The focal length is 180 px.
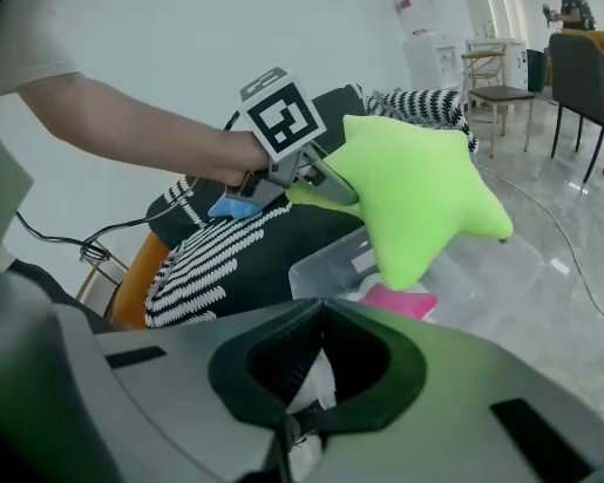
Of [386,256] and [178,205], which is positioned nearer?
[386,256]

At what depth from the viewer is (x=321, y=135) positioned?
0.91m

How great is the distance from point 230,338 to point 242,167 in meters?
0.19

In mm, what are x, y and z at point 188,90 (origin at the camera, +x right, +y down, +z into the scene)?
(-645, -763, 670)

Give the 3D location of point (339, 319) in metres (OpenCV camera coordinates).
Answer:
(0.019, 0.042, 0.092)

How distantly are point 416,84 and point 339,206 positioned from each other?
1.52 metres

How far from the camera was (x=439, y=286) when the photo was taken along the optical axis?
56.6 cm

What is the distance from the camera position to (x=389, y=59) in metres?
0.76

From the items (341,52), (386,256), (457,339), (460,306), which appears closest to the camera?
(457,339)

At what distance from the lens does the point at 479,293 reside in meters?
0.46

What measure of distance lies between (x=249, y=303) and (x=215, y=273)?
0.16 meters

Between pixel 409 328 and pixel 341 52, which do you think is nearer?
pixel 409 328

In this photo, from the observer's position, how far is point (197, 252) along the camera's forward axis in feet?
2.61

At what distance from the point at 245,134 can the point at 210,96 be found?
0.96m

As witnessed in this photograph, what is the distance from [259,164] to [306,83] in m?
1.03

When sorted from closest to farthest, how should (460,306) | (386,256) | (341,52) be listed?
(386,256)
(460,306)
(341,52)

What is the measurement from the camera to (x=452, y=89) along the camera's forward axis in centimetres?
71.3

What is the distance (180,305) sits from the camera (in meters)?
0.63

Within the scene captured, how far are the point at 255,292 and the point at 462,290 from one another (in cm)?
76.6

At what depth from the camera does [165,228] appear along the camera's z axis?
971mm

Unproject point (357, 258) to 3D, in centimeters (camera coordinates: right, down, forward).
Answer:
(19.9, 6.5, 62.8)

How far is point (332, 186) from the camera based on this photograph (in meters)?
0.21

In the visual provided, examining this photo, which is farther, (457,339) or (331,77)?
(331,77)
